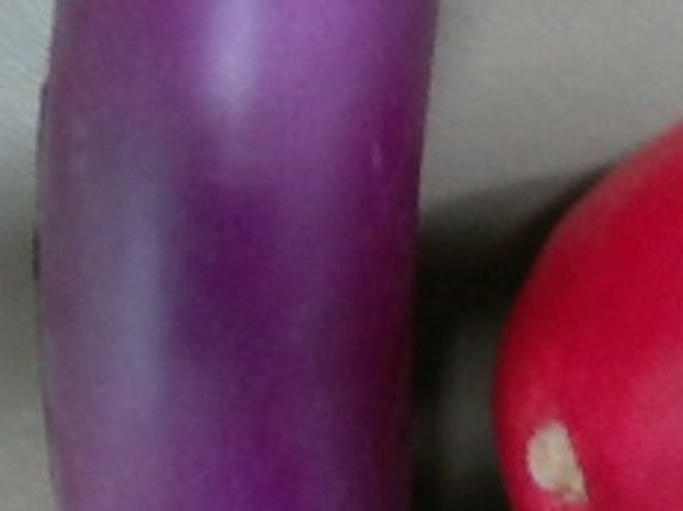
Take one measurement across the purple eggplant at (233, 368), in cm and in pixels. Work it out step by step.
True span ≈ 3.7 cm
Opposite edges: (44, 362), (407, 375)
Span in the image = √((407 − 44)² + (375 − 362)²) = 363 px
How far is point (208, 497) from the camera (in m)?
0.109
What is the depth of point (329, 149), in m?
0.104
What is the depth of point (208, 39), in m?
0.098
